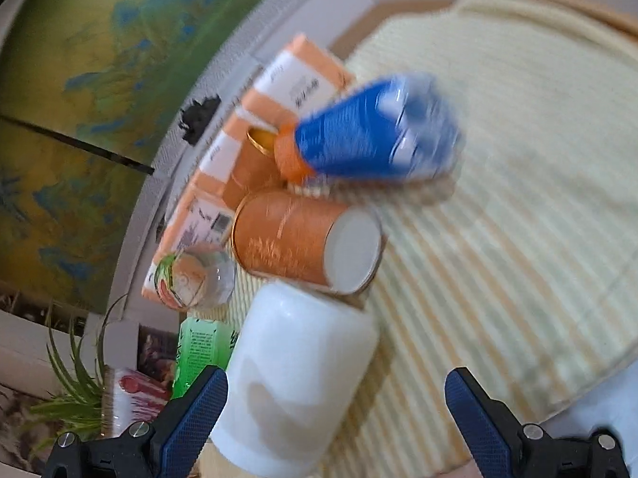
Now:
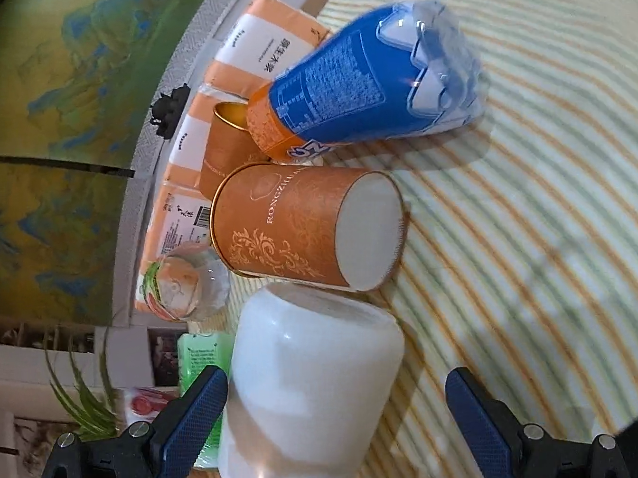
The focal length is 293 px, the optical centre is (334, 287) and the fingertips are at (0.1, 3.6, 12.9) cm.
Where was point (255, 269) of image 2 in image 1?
[263, 269]
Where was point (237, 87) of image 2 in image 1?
[269, 115]
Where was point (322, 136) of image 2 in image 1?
[330, 172]
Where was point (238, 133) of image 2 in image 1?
[264, 157]
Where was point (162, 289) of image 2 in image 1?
[174, 278]
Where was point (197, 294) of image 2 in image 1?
[202, 290]
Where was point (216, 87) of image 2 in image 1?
[251, 112]
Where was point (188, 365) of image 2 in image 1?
[187, 346]
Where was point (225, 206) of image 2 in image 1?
[247, 216]
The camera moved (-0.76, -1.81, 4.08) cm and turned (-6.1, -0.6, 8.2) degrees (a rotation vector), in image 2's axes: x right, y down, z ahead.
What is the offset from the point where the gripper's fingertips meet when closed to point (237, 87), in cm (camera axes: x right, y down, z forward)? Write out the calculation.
Match in image 1: (269, 115)
Lens distortion: too large to triangulate
Depth ≈ 22.3 cm
Right of the camera ≈ -9.5 cm
Down from the camera ≈ -19.4 cm
From the fingertips = (right, down, depth) - fingertips = (-9.5, -19.4, 22.3) - (0.1, 3.6, 12.9) = (-9.6, -23.0, 9.4) cm
Between the fingers? no
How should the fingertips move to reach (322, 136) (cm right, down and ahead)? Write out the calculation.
Match in image 1: (330, 172)
Lens distortion: too large to triangulate
Depth ≈ 13.7 cm
Right of the camera ≈ -0.6 cm
Down from the camera ≈ -7.8 cm
From the fingertips = (right, down, depth) - fingertips = (-0.6, -7.8, 13.7) - (0.1, 3.6, 12.9) = (-0.7, -11.4, 0.8) cm
Between the fingers? no
